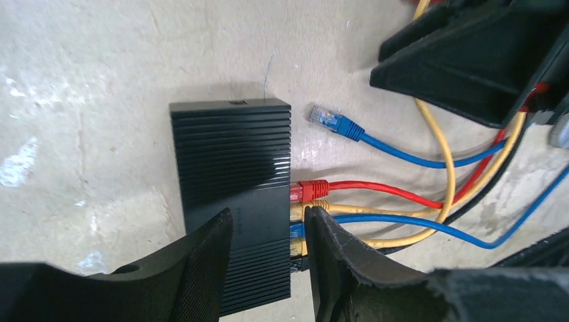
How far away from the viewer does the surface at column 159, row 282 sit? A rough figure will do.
6 cm.
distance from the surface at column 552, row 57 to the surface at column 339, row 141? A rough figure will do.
12 cm.
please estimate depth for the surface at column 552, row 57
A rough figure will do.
12 cm.
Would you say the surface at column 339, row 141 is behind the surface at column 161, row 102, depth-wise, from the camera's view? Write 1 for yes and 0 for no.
1
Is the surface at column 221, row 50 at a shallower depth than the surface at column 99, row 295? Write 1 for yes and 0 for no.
0
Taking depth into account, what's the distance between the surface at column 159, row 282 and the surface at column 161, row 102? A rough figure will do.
13 cm.
